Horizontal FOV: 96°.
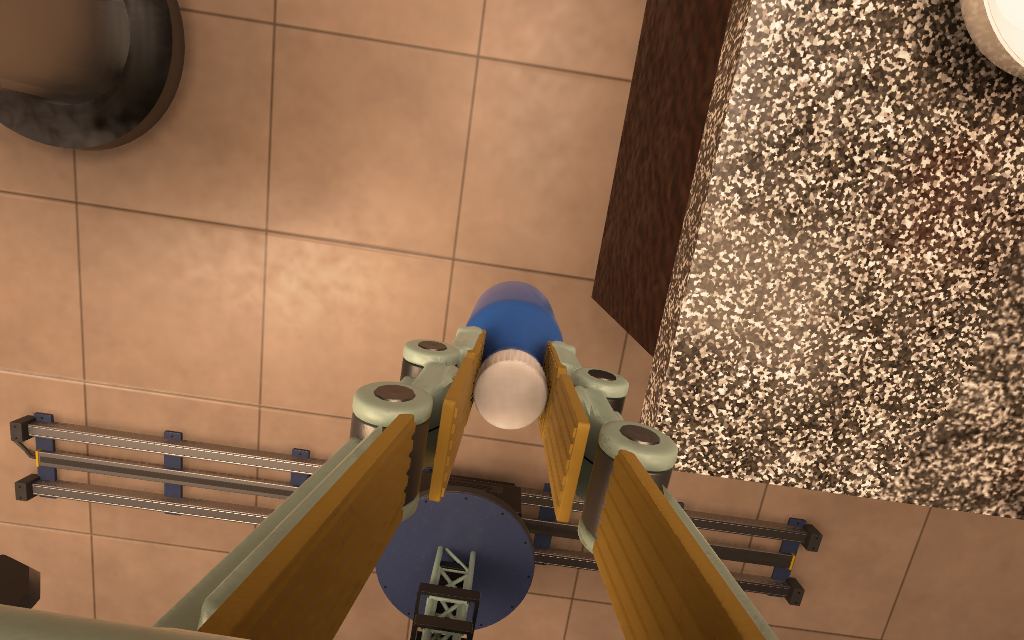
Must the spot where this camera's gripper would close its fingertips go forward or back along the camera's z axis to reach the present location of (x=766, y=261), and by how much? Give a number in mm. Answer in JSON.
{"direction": "forward", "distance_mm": 360}

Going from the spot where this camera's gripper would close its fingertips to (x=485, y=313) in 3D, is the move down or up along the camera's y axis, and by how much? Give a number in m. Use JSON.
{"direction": "up", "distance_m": 0.031}

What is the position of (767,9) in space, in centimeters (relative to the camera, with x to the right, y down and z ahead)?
(27.9, -33.9, 50.2)

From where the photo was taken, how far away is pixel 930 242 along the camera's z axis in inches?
21.71

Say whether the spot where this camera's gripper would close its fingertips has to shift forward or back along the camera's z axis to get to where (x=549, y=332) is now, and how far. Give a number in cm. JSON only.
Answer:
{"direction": "forward", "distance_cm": 3.3}

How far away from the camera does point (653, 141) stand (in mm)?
993

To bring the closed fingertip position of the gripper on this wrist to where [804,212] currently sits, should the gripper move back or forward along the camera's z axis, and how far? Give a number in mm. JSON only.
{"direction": "forward", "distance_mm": 347}

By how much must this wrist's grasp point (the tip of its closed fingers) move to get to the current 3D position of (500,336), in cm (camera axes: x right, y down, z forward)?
(-0.5, -2.0, 1.9)

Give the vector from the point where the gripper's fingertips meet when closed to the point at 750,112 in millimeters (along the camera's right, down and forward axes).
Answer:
(272, -264, 325)

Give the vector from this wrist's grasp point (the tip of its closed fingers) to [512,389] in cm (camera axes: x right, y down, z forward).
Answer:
(0.1, 0.0, -1.6)

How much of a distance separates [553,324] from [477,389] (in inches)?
2.76

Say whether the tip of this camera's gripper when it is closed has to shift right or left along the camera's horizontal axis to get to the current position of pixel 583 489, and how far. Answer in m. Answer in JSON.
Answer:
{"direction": "right", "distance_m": 0.023}

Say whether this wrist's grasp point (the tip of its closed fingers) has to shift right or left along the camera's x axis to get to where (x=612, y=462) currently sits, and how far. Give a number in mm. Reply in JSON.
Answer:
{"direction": "right", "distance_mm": 27}

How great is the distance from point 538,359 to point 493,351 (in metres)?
0.027

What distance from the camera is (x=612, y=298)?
45.56 inches

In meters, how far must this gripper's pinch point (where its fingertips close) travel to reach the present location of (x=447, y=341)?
1.352

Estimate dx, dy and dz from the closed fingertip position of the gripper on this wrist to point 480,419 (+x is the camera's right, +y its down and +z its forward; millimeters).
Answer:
(-108, 317, 1390)

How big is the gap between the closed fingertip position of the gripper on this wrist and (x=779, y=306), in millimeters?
500

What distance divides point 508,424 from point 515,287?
113mm

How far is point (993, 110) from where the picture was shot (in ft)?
1.709
